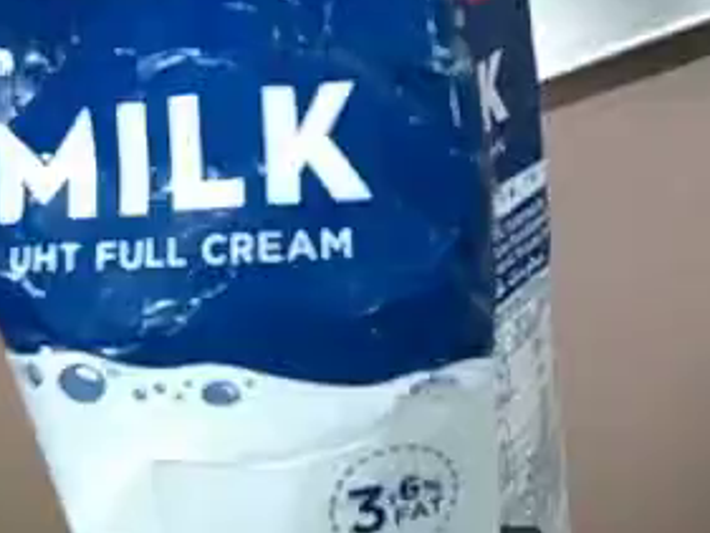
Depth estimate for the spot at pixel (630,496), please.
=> In this image, the depth of the spot at pixel (630,496) is roughly 357 mm.
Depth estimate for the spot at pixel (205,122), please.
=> In this image, the depth of the spot at pixel (205,122) is roughly 86 mm.
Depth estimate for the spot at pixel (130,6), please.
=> In this image, the depth of the spot at pixel (130,6) is roughly 84 mm.
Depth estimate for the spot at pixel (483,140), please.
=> In this image, the depth of the spot at pixel (483,140) is roughly 87 mm.
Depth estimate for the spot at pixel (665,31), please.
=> In this image, the depth of the spot at pixel (665,31) is roughly 327 mm.
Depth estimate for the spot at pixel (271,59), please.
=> In this image, the depth of the spot at pixel (271,59) is roughly 84 mm.
